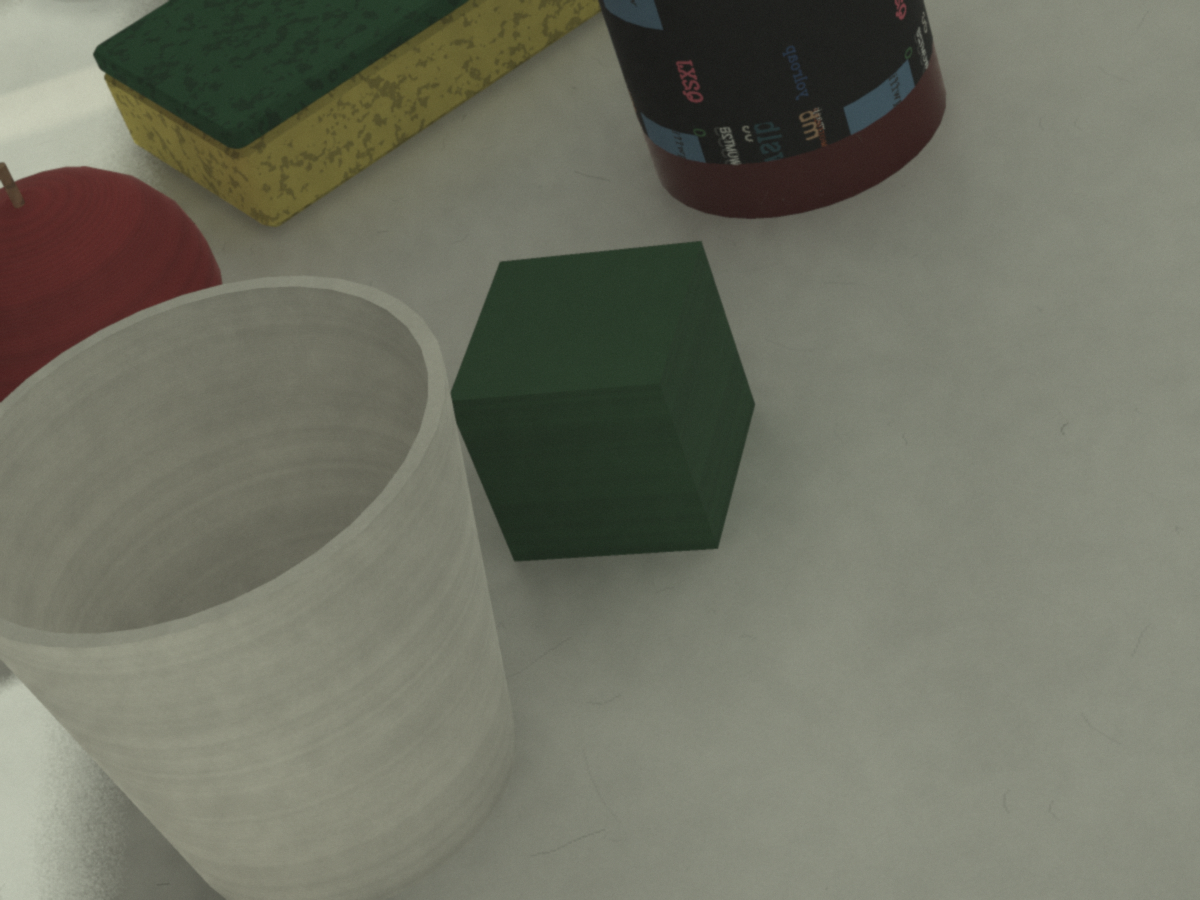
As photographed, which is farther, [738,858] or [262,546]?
[262,546]

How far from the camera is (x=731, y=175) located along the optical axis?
0.606m

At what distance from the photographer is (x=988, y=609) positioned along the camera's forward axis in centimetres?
50.0

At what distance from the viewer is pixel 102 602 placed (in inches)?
19.82

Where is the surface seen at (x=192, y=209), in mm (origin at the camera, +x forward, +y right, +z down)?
(683, -100, -59)

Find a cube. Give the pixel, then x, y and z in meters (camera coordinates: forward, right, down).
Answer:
(605, 403), at (0.514, 0.001, -0.009)

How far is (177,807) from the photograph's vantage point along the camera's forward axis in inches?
18.44

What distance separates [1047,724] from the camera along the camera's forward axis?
0.475m

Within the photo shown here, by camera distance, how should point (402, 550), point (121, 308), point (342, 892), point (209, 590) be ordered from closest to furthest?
point (402, 550), point (342, 892), point (209, 590), point (121, 308)

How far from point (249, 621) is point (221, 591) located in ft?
0.305

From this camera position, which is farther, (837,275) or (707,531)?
(837,275)

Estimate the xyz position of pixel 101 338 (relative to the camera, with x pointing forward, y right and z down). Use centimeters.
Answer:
(49.6, -8.9, -2.0)

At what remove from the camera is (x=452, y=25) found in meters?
0.671

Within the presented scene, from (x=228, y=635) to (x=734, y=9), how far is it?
8.15 inches

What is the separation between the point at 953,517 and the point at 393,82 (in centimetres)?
21.2

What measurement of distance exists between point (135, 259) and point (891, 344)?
15.8 centimetres

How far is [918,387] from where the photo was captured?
1.813 feet

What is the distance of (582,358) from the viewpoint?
52.0 centimetres
